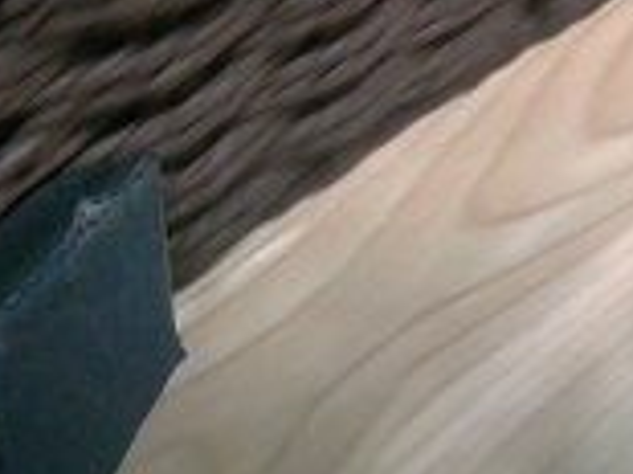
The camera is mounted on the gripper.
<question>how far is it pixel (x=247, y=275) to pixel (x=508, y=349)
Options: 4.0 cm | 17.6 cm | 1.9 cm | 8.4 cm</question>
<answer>4.0 cm</answer>
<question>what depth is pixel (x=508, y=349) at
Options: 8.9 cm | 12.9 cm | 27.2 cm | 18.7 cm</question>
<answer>12.9 cm</answer>
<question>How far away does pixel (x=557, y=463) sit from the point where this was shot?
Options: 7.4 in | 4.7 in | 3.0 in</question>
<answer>4.7 in</answer>
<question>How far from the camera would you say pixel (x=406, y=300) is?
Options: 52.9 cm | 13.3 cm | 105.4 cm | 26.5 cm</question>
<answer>13.3 cm</answer>
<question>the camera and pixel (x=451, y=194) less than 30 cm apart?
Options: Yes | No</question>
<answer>Yes</answer>
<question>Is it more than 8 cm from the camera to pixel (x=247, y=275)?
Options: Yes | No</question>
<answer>Yes</answer>
